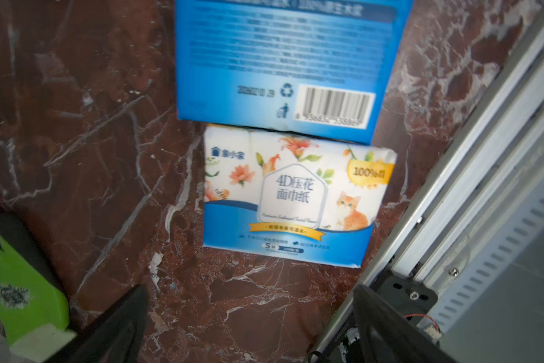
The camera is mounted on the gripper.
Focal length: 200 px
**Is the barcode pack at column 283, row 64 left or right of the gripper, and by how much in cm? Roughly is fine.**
2 cm to the right

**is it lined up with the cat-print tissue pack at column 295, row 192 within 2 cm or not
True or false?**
false

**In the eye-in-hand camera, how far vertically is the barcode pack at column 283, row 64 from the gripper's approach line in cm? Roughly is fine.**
9 cm up

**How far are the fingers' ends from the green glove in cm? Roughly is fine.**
34 cm

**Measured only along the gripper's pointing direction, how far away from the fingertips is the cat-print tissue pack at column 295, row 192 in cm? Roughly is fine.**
6 cm

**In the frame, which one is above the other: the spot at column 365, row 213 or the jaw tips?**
the spot at column 365, row 213

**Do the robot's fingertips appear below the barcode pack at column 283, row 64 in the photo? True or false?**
true

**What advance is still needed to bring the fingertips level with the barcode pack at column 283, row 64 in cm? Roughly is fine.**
7 cm

